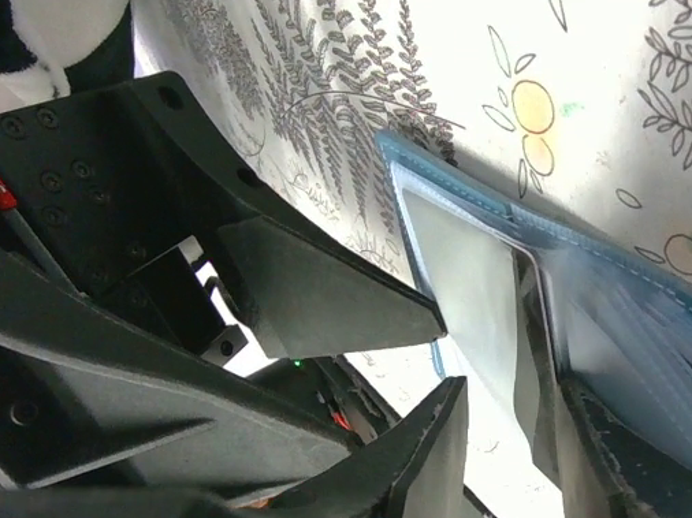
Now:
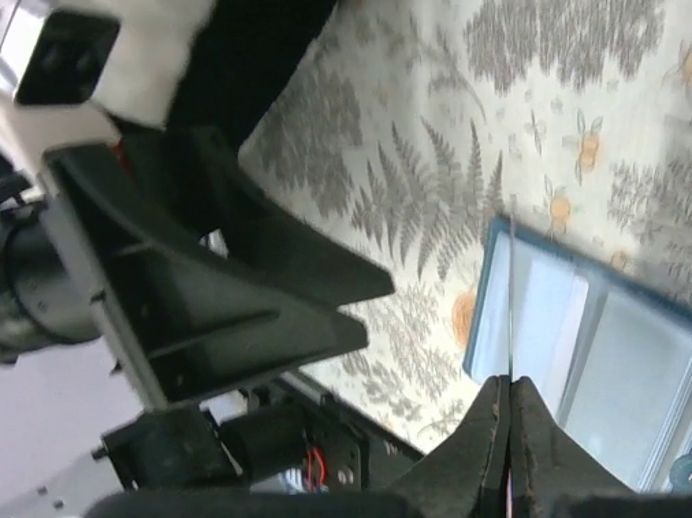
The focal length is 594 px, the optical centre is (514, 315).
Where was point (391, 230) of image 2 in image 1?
[315, 143]
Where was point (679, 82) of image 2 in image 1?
out of view
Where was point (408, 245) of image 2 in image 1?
[338, 170]
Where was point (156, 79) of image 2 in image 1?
out of view
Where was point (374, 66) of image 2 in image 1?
out of view
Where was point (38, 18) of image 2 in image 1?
out of view
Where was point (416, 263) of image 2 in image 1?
[356, 200]
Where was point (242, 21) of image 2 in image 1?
out of view
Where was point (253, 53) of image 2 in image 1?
out of view
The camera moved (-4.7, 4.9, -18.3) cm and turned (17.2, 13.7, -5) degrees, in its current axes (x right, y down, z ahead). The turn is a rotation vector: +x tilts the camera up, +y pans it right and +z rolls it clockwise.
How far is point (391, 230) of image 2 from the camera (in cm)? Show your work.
In image 1: (315, 143)
Lens distortion: small
Corrected for the turn = (315, 143) rotated by (-17.2, -13.7, 5) degrees = (163, 294)
Disparity in x = 163 - 391 = -228 px
Pixels from centre = 163 - 514 = -351 px
Depth = (focal length * move right - pixels from centre * move ahead) / disparity = (594 * (-4.7) - (-351) * (-18.3)) / (-228) = (-2791.8 - 6423.3) / (-228) = -9215.1 / (-228) = 40.4 cm
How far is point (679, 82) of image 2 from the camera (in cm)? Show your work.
In image 1: out of view, so can't triangulate
Depth ~ 25.2 cm
